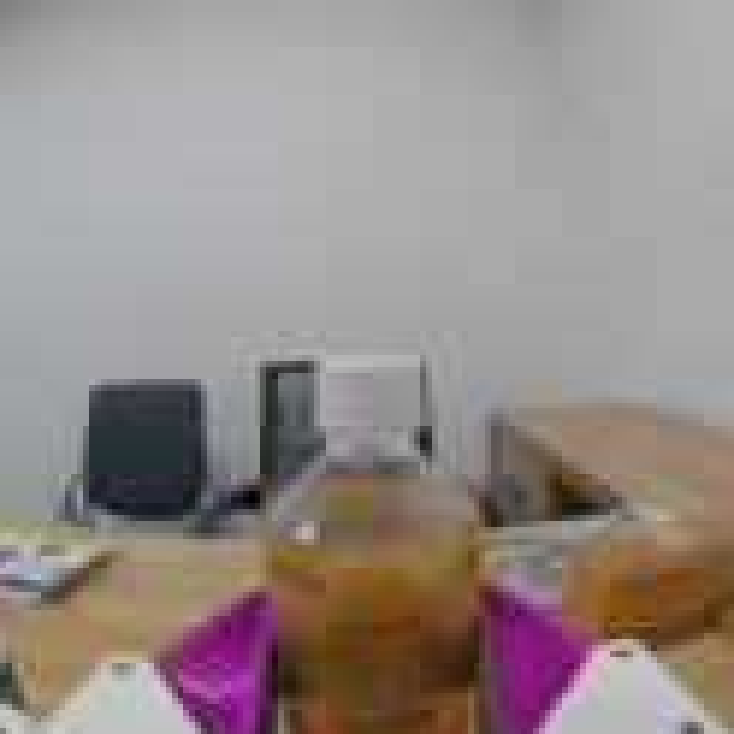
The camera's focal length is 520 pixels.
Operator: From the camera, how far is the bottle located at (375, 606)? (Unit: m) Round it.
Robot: 0.1 meters.
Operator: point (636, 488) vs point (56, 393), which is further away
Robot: Point (56, 393).
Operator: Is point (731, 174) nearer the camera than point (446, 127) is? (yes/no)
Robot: Yes.
